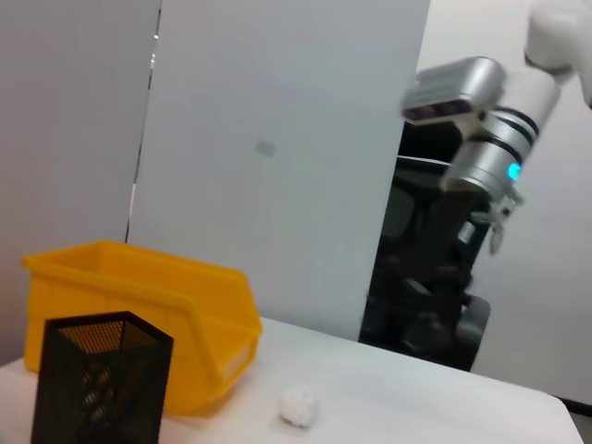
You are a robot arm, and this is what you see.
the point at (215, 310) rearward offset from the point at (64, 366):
0.240 m
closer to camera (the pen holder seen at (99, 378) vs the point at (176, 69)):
The pen holder seen at (99, 378)
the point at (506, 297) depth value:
2.275 m
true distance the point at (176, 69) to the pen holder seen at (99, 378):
0.583 m
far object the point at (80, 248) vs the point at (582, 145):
The point at (582, 145)
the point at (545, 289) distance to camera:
2.256 m
